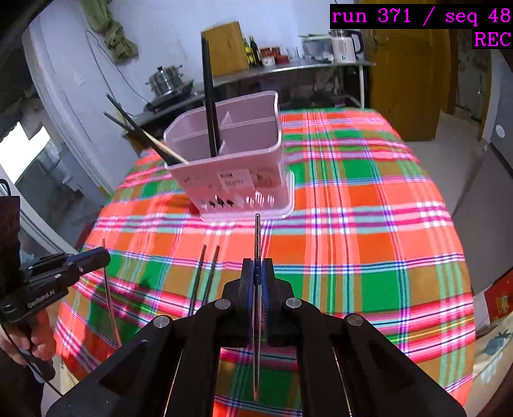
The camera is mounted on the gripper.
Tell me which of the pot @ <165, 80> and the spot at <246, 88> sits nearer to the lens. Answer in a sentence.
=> The pot @ <165, 80> is the nearer one.
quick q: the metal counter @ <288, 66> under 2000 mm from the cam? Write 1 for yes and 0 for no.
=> 1
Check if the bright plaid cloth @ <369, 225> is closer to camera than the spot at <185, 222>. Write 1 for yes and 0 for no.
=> 1
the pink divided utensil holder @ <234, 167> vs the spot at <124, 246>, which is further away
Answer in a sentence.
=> My answer is the spot at <124, 246>.
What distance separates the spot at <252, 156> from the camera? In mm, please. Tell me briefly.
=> About 195 mm from the camera.
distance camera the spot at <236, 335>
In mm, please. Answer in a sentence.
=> It's roughly 65 mm from the lens.
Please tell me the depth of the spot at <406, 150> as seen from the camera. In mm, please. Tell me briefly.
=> Around 272 mm.
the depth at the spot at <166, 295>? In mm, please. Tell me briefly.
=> Depth: 234 mm.
